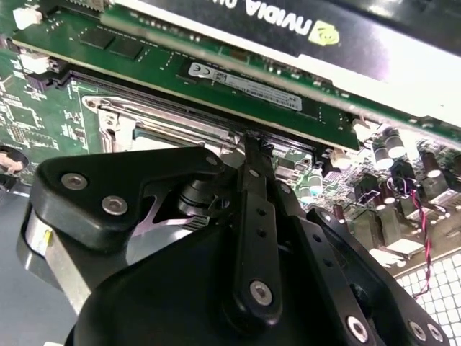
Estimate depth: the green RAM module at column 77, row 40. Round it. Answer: Somewhere near 11 cm.
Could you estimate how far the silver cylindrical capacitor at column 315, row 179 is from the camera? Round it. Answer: Somewhere near 17 cm.
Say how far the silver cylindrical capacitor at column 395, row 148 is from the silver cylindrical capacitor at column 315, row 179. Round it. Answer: It's about 5 cm.
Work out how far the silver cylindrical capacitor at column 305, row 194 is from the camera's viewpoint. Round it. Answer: The camera is 18 cm from the silver cylindrical capacitor at column 305, row 194.
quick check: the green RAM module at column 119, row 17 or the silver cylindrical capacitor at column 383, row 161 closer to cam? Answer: The green RAM module sits closer.
